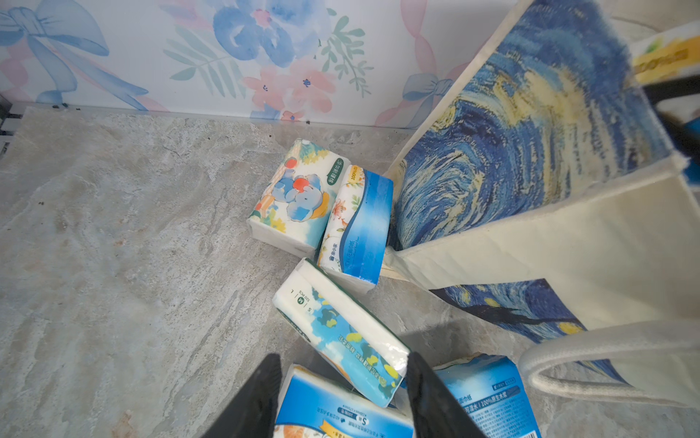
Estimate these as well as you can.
Would cropping away the left half of the photo leave the part of the canvas bag @ (x=545, y=221) in it? yes
Someone sharing the camera's viewpoint is told to glance toward the canvas bag @ (x=545, y=221). With 12 o'clock straight ahead, should they glance nearer 3 o'clock or 9 o'clock? 3 o'clock
If I rotate the picture 90 degrees clockwise, is the gripper above or below the elephant-print tissue pack @ (x=288, y=219)? below
